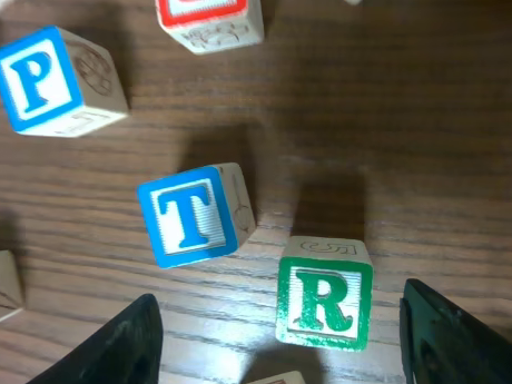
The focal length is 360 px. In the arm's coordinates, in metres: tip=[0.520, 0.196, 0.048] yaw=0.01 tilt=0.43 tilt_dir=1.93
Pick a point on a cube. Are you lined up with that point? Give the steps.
Cube: pixel (60, 90)
Spot straight below the gripper: (281, 292)
Gap right in the picture ~ -0.077 m
Gap up in the picture ~ 0.068 m
Picture right, in the arm's axes = (cos(yaw), sin(yaw)) = (cos(0.01), sin(0.01)) = (1.000, 0.010)
Picture up, in the arm's axes = (-sin(yaw), cos(yaw)) = (-0.010, 1.000)
Move = gap right * picture right + gap up * picture up = -0.077 * (1.000, 0.010) + 0.068 * (-0.010, 1.000) = (-0.078, 0.067) m
Target = tip + move = (0.520, 0.196) + (-0.078, 0.067) = (0.442, 0.263) m
Distance to move = sqrt((-0.078)**2 + 0.067**2) = 0.103 m
Lined up (within 0.02 m)? 0.103 >= 0.02, so no
